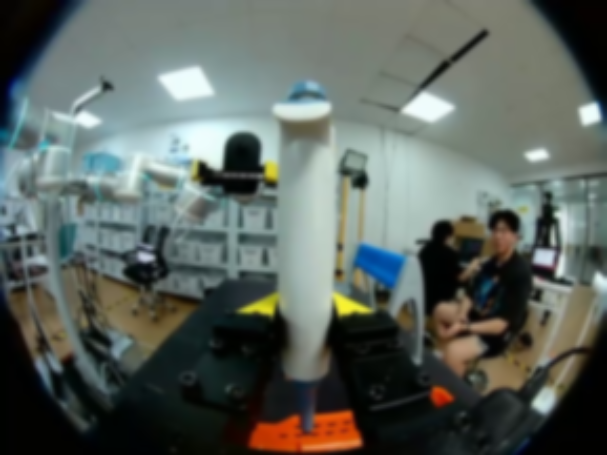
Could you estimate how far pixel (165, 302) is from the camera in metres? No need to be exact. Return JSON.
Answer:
{"result_m": 1.7}
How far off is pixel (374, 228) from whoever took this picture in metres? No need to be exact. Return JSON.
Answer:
{"result_m": 2.8}
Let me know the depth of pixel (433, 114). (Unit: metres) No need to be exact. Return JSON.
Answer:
{"result_m": 2.1}
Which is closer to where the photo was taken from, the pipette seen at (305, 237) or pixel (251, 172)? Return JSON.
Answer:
{"result": "pipette seen at (305, 237)"}
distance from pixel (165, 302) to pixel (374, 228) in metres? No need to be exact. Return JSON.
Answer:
{"result_m": 2.9}
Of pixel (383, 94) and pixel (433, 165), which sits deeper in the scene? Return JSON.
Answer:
{"result": "pixel (433, 165)"}
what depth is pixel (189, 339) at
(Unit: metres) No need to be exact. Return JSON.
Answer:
{"result_m": 0.4}
